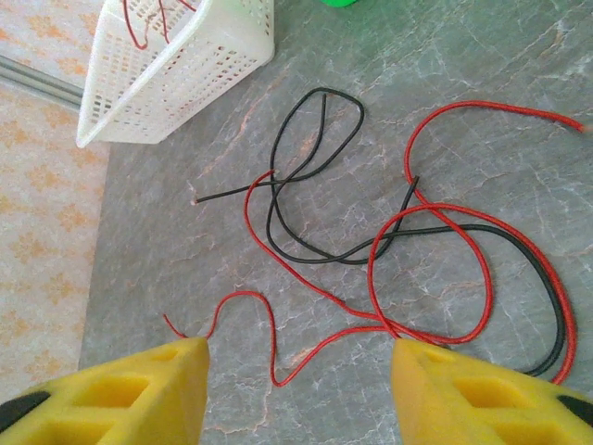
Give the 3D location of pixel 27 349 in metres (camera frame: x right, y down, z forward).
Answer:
(-0.485, 0.230, 0.637)

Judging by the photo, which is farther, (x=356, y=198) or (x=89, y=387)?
(x=356, y=198)

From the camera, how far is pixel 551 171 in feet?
0.63

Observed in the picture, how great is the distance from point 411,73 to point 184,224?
1.046ft

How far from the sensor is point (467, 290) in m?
0.21

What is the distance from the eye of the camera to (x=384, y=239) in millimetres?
256

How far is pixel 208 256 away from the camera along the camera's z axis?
40.6 cm

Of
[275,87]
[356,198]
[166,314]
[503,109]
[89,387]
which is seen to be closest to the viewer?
[89,387]

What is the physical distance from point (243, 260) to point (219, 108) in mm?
211

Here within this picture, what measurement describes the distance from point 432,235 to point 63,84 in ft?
2.72

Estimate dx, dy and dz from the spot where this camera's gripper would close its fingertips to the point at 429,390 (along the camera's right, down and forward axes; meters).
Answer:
(0.024, -0.003, -0.025)

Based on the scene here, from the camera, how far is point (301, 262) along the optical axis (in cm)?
29.6

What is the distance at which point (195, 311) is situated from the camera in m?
0.40

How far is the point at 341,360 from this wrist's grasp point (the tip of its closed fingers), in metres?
0.18

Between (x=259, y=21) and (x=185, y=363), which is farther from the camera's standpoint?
(x=259, y=21)

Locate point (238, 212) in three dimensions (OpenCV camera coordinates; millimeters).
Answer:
(-65, -7, 382)

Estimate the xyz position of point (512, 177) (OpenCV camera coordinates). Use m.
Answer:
(0.121, -0.024, 0.205)

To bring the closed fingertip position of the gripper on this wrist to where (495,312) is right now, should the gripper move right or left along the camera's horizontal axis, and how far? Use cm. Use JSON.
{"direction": "right", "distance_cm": 10.7}

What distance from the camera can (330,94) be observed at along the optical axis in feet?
1.06

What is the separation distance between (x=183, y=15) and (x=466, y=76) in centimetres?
49.3

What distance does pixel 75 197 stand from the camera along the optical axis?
2.453 feet

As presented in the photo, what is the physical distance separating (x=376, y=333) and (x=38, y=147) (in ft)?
2.55

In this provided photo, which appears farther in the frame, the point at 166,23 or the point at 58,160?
the point at 58,160

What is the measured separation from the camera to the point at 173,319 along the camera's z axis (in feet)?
1.41

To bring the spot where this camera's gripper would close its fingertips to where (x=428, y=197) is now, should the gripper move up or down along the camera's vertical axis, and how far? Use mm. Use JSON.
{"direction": "up", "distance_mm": 49}

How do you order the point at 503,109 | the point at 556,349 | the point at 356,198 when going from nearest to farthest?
1. the point at 556,349
2. the point at 503,109
3. the point at 356,198

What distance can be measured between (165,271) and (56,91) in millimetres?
541
